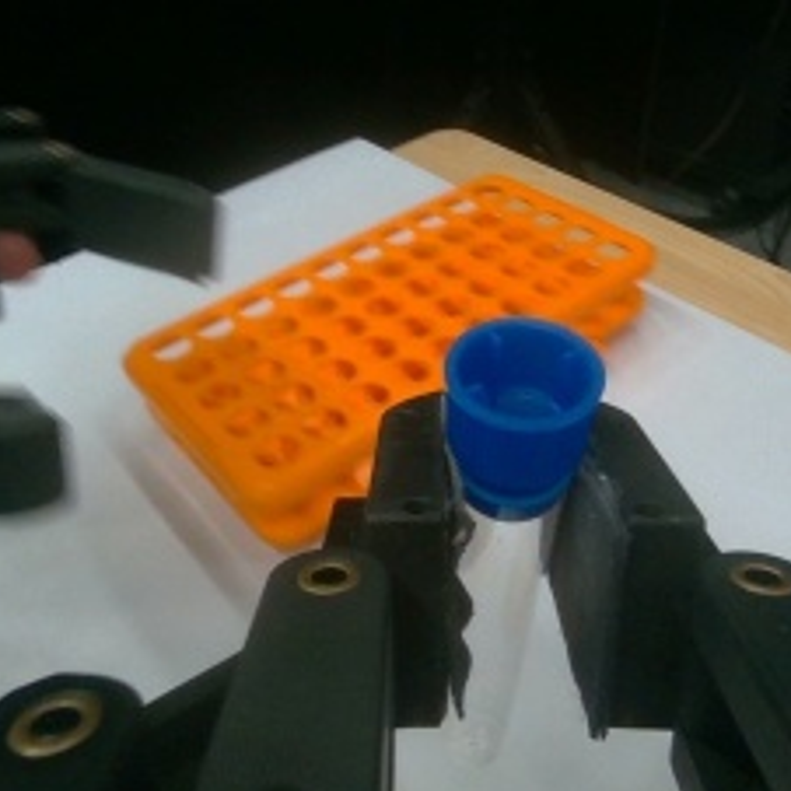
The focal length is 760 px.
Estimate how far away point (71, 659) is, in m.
0.289
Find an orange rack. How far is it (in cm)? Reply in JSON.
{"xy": [271, 376], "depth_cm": 33.4}
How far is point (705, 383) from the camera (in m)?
0.380
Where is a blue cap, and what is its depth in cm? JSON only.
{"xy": [526, 376], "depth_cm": 7.2}
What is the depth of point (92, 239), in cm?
20.8
